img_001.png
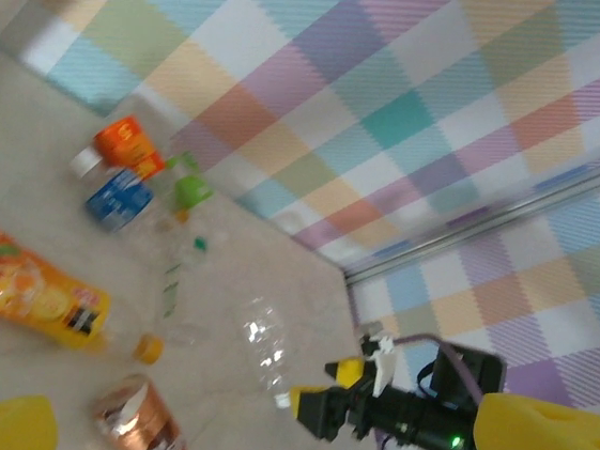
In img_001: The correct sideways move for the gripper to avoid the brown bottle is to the right.
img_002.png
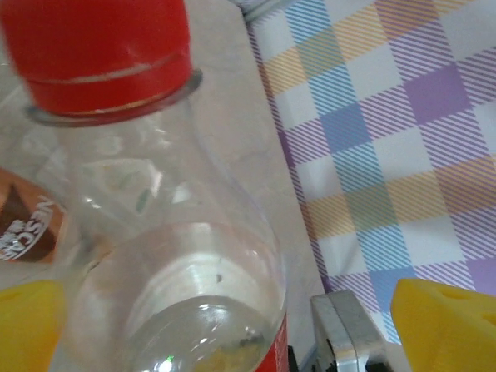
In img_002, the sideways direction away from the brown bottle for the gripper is right.
